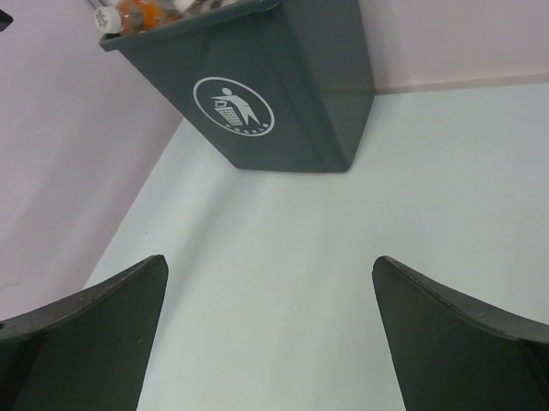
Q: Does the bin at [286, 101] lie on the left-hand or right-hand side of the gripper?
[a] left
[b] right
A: [b]
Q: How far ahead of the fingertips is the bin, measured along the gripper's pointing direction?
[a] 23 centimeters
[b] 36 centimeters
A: [b]
